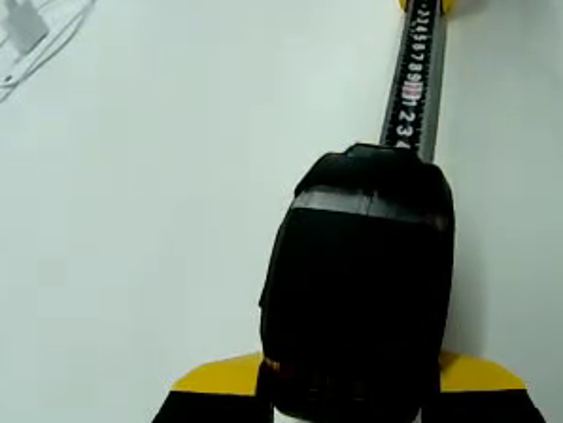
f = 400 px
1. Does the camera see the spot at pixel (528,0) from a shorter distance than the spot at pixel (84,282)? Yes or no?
no
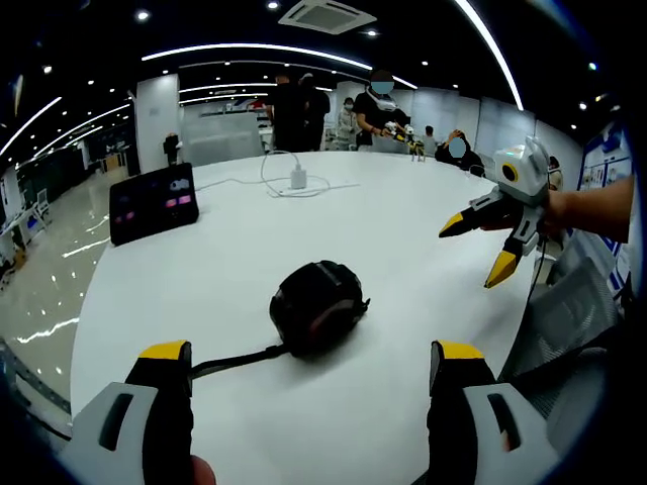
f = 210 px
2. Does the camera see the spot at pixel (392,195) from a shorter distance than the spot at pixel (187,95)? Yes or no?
yes
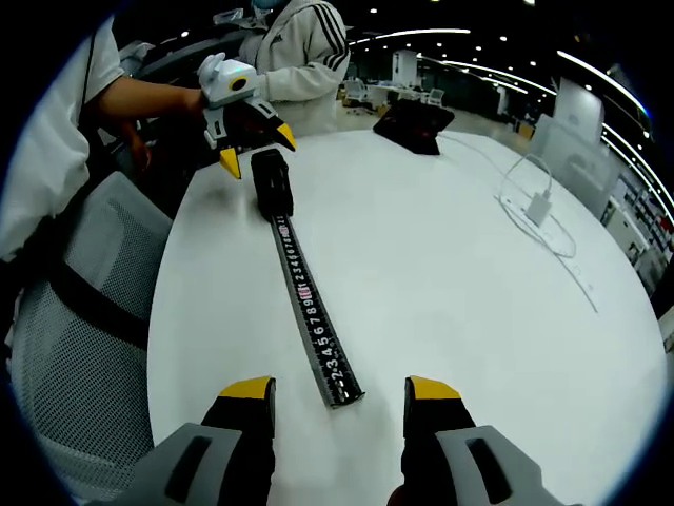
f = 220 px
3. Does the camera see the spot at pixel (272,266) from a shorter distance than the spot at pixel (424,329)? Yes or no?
no
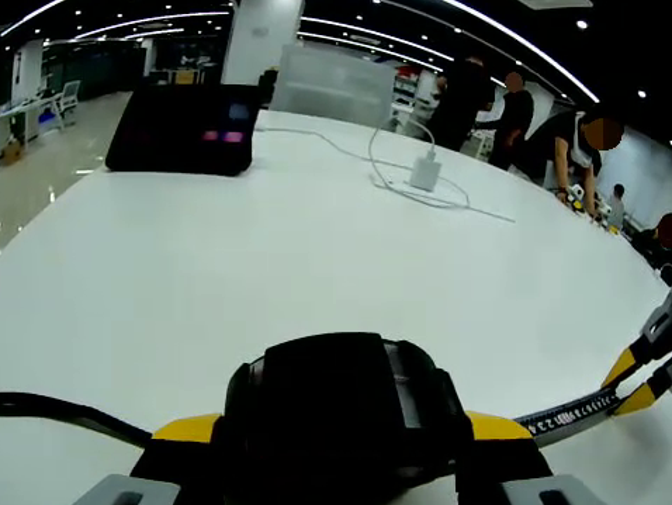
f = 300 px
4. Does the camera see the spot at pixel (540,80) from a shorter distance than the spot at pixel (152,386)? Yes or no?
no
